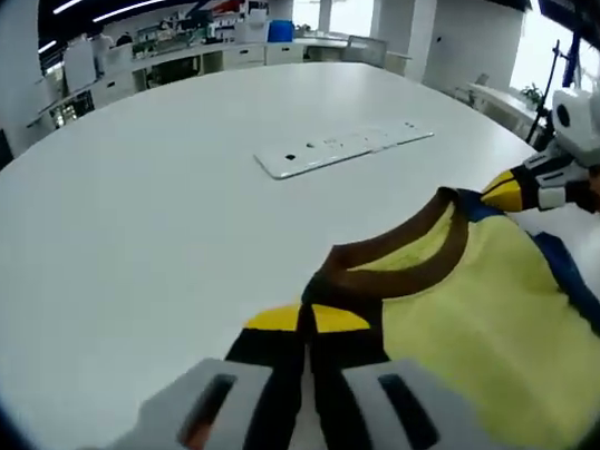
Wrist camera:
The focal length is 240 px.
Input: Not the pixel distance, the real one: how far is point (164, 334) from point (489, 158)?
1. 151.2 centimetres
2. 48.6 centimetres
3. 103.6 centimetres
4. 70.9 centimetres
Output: 2
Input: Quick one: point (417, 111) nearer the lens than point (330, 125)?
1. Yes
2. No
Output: 2
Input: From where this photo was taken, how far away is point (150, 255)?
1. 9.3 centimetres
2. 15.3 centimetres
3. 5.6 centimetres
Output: 2
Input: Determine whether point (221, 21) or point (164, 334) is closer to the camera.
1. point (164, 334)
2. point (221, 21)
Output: 1
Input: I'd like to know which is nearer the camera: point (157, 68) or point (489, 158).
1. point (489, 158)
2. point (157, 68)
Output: 1
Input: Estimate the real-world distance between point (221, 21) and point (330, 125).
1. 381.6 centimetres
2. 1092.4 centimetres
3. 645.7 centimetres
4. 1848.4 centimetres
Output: 3
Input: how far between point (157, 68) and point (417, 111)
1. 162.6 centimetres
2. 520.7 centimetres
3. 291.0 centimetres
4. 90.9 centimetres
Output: 3
